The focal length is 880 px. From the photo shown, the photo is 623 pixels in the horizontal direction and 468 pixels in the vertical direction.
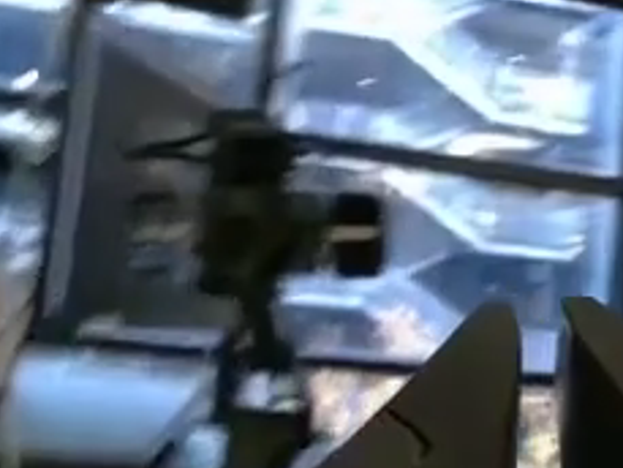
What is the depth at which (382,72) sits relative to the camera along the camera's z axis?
3013 millimetres

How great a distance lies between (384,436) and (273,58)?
118.24 inches

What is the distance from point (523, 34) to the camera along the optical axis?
303.8 cm

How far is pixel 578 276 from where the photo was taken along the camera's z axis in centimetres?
297.1

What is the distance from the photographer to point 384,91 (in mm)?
3007

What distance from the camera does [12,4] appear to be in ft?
9.638

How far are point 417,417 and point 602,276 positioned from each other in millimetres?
3076

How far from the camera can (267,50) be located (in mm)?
3013

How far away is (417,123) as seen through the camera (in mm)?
2999

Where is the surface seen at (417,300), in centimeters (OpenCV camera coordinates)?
(36.2, 22.0, 293.4)

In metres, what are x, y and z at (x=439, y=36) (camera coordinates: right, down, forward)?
(0.453, -0.691, 3.029)

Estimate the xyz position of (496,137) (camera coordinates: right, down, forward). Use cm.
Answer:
(64.9, -33.6, 300.3)

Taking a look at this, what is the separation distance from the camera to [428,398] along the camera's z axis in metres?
0.076

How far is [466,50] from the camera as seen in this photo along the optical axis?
119.20 inches
